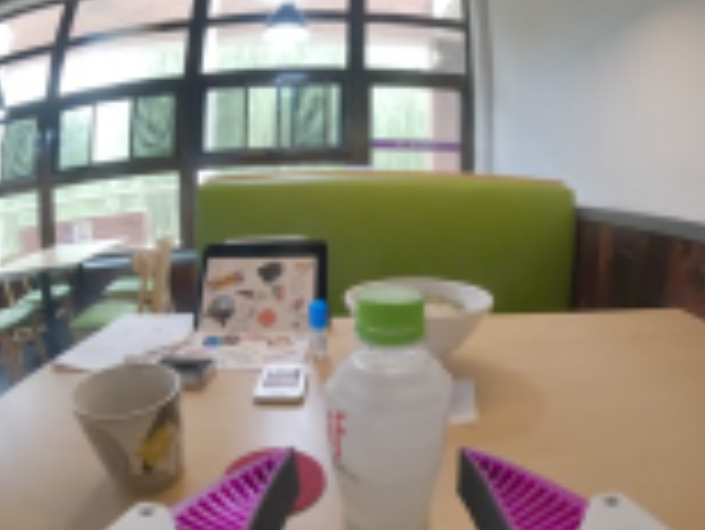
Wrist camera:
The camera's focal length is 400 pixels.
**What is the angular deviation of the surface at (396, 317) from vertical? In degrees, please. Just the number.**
17

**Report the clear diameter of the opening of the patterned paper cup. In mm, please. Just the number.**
101

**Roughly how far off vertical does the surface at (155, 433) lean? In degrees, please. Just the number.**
12

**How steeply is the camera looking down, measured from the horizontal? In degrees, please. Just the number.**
10

